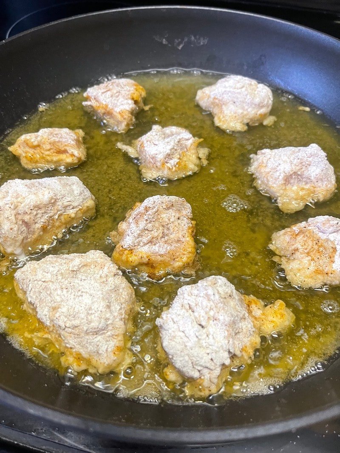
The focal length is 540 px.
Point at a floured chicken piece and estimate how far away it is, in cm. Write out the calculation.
Pixel: (214, 333)
Opposite edges: (164, 369), (281, 300)
Span in the image = sqrt((281 - 164)^2 + (369 - 300)^2) = 136 px
True span ≈ 6.8 cm
Distance from the camera = focal length * true span / span in the image = 540 * 6.8 / 136 = 27.0 cm
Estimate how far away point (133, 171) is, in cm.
36.2
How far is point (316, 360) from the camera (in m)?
0.276
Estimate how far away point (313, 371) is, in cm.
27.3
